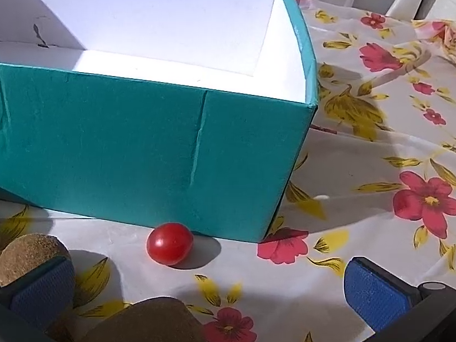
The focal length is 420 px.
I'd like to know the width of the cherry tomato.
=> 1.1 inches
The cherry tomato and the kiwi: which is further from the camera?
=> the cherry tomato
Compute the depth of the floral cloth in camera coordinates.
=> 13.4 inches
